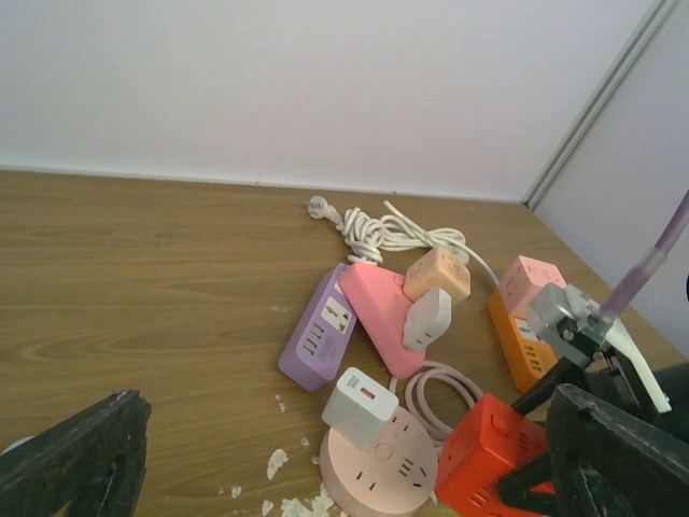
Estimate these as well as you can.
Suppose you tipped the photo onto its side so its top edge faced right. Which of the tan cube located at (x=438, y=268) or the charger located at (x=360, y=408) would sit nearer the right edge?
(A) the charger (B) the tan cube
Answer: (B)
When pixel columns are numbered from the left, which object has the smaller column index, the charger or the red adapter?
(A) the charger (B) the red adapter
Answer: (A)
Picture a shutter sliding up over the image from the bottom. Which gets covered first: the charger or the tan cube located at (x=438, y=268)?
(A) the charger (B) the tan cube
Answer: (A)
When painting this scene from back to front, would the red adapter be painted before the tan cube located at (x=438, y=268)?
(A) no (B) yes
Answer: (A)
From the camera's view, the space between the charger and the red adapter lies on which side of the charger, right or left?
(A) left (B) right
Answer: (B)
